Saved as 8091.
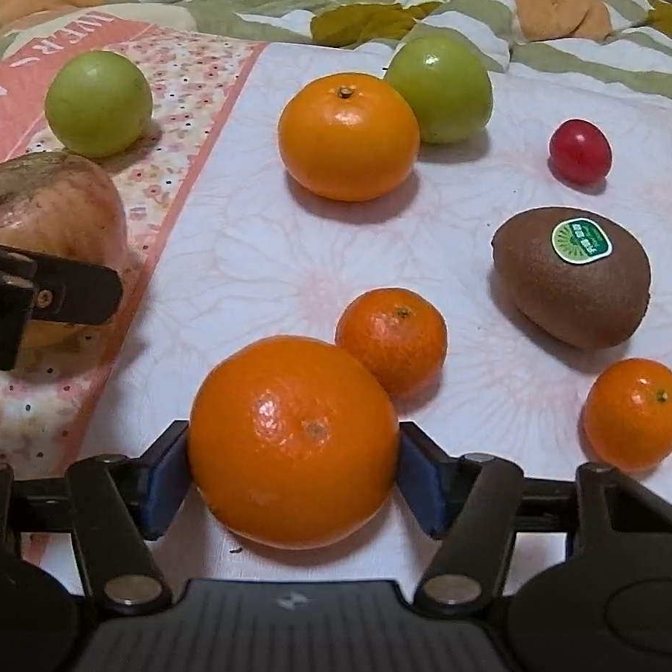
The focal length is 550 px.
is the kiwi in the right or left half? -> right
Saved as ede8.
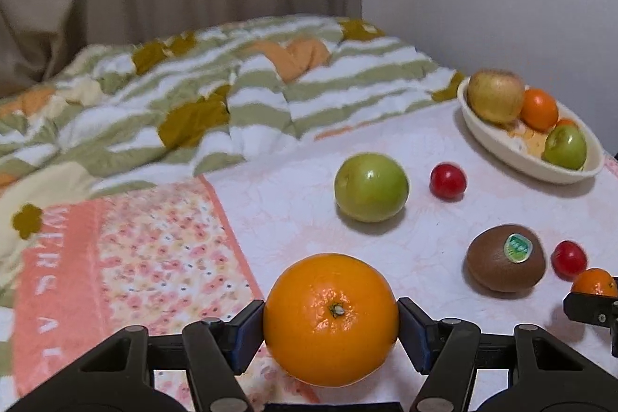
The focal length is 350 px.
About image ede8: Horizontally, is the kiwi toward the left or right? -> right
